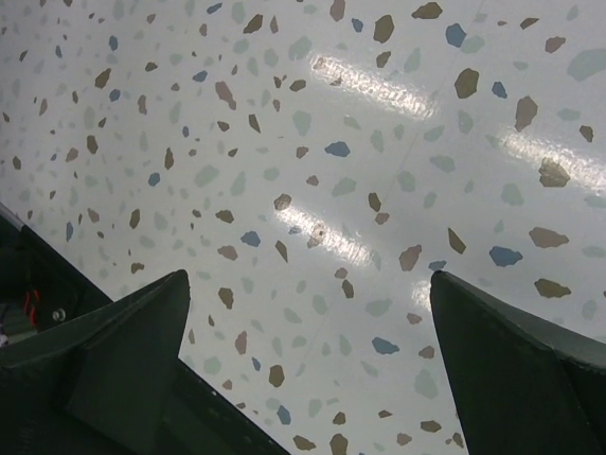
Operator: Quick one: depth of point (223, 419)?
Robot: about 36.1 cm
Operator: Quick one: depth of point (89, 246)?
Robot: about 43.9 cm
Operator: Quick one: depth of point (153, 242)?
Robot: about 39.7 cm
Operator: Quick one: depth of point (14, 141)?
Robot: about 49.7 cm
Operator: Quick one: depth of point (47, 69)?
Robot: about 46.4 cm
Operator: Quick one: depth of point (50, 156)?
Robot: about 46.6 cm
